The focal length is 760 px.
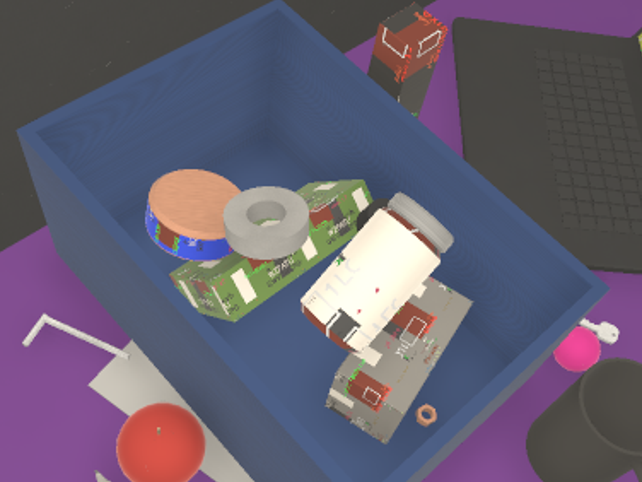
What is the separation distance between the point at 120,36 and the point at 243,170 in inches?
11.86

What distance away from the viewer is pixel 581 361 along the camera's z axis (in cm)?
68.6

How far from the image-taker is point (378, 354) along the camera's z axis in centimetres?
61.2

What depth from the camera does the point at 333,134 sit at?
724 millimetres

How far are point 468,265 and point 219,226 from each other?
221mm

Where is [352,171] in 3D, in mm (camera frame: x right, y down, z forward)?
(30, -66, 733)

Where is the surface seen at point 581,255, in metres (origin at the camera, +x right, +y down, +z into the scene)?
(0.267, 0.015, 0.776)

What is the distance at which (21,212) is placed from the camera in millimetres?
1059

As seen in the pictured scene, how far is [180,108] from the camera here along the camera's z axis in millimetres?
685

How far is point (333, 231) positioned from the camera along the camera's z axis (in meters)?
0.671

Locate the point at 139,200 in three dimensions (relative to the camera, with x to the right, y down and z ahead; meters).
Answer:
(-0.175, -0.038, 0.738)

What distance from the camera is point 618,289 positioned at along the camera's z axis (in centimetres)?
77.5

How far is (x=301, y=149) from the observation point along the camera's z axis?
784mm

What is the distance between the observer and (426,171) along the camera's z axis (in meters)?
0.647
